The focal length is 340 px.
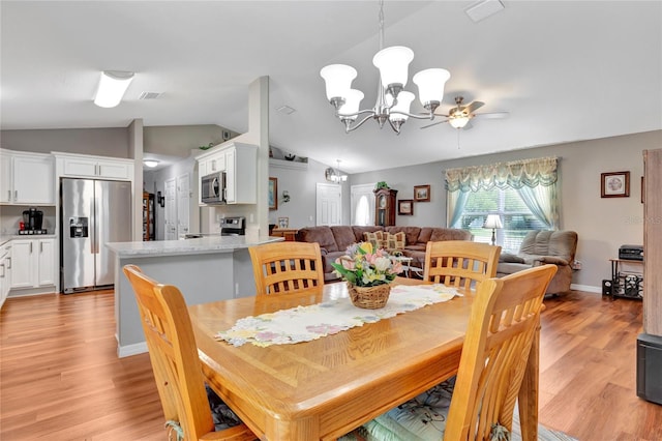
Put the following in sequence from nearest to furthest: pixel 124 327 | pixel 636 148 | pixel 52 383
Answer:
pixel 52 383 → pixel 124 327 → pixel 636 148

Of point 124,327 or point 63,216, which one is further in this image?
point 63,216

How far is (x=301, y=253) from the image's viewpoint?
2010 mm

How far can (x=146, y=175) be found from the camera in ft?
31.6

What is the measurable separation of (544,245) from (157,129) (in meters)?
7.07

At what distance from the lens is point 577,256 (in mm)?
5355

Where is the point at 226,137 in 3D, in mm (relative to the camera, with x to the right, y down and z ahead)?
(-2239, -1776, 7184)

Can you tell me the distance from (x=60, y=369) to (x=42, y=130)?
4379mm

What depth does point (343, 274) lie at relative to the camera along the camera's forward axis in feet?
4.73

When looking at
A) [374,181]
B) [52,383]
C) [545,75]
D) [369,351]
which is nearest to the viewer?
[369,351]

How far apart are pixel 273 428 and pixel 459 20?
3.51m

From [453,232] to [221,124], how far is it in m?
5.07

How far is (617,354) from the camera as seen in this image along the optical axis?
9.28 ft

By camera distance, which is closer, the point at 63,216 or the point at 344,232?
the point at 63,216

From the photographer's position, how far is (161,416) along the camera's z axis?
76.3 inches

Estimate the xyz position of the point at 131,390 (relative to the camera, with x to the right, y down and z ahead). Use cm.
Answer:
(-132, 112, 223)

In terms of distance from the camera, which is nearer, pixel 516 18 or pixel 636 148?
pixel 516 18

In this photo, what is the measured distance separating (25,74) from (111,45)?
39.5 inches

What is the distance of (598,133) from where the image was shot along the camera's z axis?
4.96 m

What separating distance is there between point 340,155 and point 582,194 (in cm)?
467

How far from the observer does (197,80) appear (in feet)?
13.1

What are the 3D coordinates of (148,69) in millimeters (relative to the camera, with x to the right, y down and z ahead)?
(-1874, -1545, 3457)

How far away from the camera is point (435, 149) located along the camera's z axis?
21.3 ft
